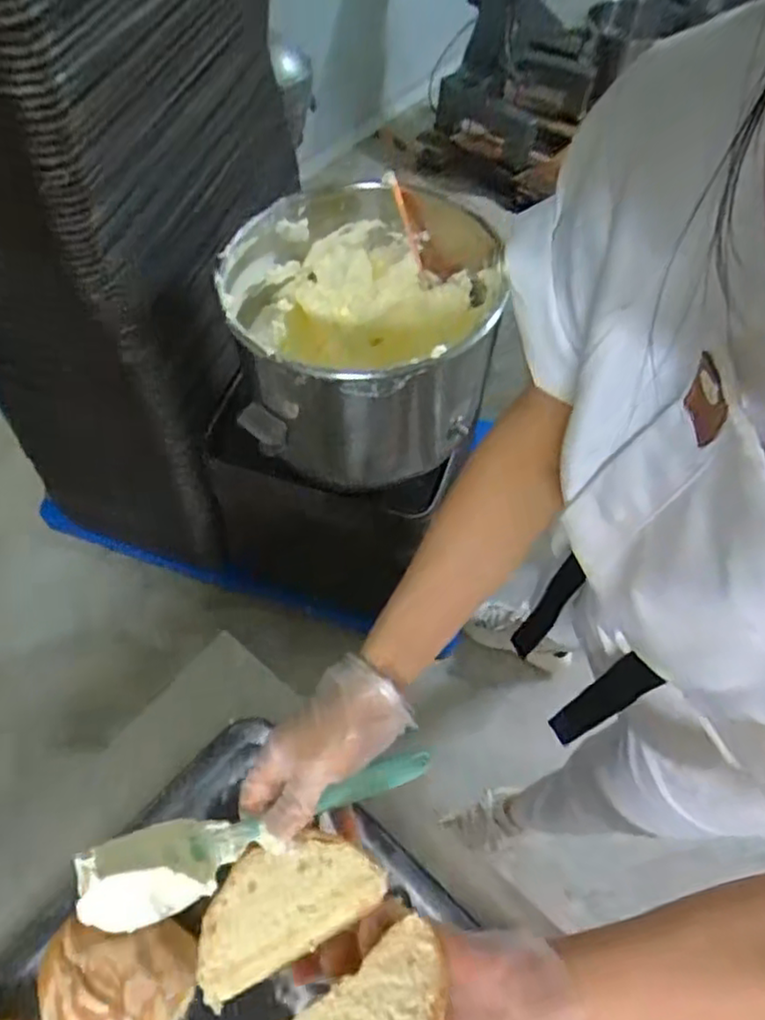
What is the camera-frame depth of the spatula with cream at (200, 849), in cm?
43.6
